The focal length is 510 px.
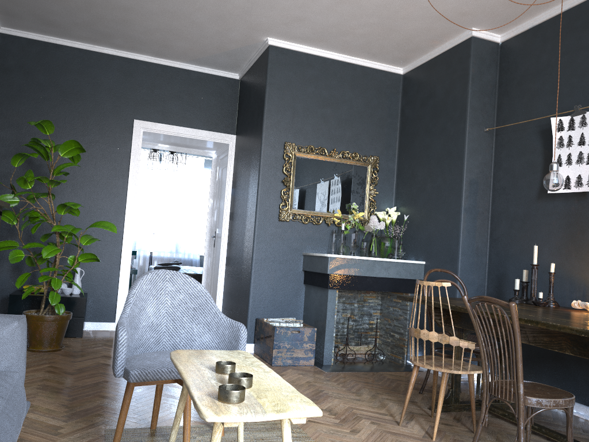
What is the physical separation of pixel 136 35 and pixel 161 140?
4.81ft

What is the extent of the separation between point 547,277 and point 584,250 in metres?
0.37

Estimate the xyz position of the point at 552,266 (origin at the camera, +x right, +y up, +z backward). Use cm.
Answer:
(174, -25, -344)

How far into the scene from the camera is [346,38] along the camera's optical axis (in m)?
4.79

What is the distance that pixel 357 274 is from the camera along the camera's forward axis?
454 centimetres

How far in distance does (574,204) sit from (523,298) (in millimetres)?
772

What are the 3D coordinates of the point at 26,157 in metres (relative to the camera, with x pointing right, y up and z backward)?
(-2.23, 0.60, -4.25)

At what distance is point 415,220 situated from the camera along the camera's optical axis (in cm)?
499

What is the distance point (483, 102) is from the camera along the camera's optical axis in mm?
4452

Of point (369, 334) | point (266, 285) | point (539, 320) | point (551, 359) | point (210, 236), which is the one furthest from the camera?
point (210, 236)

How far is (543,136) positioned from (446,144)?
867 millimetres

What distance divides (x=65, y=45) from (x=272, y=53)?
223 centimetres

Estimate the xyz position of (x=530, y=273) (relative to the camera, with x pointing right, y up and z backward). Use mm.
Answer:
(1838, -347, -3980)

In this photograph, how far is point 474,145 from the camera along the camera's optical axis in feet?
14.5

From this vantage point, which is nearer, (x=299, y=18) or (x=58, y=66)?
(x=299, y=18)

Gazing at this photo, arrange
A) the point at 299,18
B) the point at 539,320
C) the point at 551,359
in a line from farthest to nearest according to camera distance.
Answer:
1. the point at 299,18
2. the point at 551,359
3. the point at 539,320

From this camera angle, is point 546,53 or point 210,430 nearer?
point 210,430

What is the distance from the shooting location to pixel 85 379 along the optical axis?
3428 mm

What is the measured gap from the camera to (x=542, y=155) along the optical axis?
397 cm

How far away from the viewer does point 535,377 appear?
384cm

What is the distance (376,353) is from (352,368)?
85 cm

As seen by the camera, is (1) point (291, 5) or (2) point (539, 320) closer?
(2) point (539, 320)

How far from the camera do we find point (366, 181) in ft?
17.2
